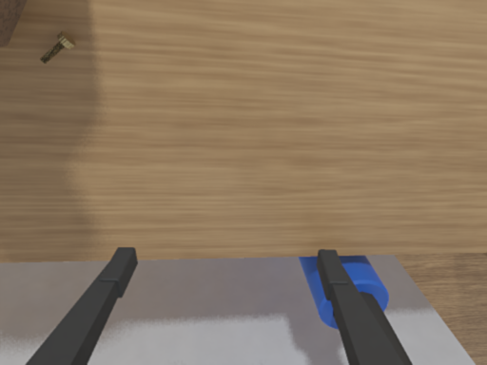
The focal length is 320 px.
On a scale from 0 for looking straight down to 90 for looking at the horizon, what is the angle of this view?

Approximately 30°.

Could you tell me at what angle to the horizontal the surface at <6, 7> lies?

Approximately 90°.

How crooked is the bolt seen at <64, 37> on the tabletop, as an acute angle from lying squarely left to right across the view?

Approximately 35°.

